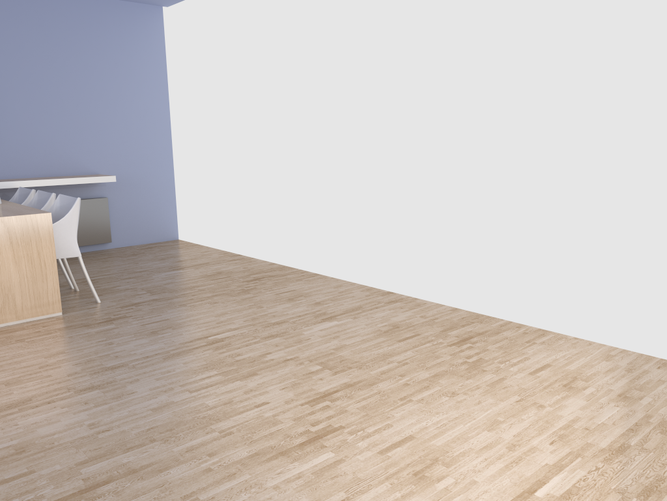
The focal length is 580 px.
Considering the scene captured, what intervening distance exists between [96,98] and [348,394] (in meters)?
4.99

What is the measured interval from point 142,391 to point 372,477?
130 cm

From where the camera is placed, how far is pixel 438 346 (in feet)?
10.8

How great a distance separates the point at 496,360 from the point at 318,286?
75.3 inches

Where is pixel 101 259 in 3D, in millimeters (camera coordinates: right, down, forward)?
(-2385, 97, 5933)

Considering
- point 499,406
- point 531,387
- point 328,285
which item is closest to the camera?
point 499,406

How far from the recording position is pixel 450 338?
135 inches

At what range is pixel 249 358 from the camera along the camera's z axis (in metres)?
3.16

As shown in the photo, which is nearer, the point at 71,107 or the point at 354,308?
the point at 354,308

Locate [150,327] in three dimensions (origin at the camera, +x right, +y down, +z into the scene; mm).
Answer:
(-1177, 497, 3721)

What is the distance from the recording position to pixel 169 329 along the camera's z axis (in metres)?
3.67

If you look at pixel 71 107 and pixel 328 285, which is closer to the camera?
pixel 328 285

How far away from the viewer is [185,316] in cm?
395

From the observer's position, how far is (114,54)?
631cm

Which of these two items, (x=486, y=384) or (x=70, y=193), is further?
(x=70, y=193)

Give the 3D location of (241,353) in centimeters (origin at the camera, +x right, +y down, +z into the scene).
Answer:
(-52, 58, 323)

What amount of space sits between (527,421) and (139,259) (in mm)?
4508

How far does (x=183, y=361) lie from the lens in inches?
124

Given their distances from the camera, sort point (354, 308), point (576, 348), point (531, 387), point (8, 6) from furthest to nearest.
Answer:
1. point (8, 6)
2. point (354, 308)
3. point (576, 348)
4. point (531, 387)

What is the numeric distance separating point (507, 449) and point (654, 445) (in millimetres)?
562

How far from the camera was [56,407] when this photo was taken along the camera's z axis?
2.61 meters

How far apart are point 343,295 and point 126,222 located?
3380 mm

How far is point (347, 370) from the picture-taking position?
9.77ft
